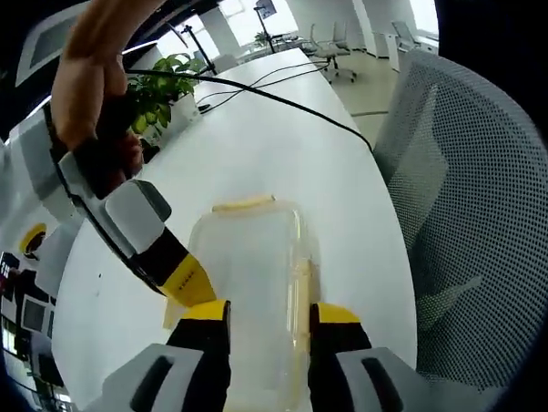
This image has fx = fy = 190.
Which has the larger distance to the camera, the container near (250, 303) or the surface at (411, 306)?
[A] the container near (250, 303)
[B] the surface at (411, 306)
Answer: [A] the container near (250, 303)
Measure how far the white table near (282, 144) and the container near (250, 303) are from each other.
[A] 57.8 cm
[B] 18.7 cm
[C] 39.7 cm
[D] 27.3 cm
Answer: [D] 27.3 cm
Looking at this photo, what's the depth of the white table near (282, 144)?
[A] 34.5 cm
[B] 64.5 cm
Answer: [A] 34.5 cm
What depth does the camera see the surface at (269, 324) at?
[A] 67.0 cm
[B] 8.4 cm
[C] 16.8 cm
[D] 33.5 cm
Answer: [C] 16.8 cm
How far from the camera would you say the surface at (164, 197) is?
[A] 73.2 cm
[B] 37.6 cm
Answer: [B] 37.6 cm
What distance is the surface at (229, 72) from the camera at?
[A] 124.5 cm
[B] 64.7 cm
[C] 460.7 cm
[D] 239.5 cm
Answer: [A] 124.5 cm
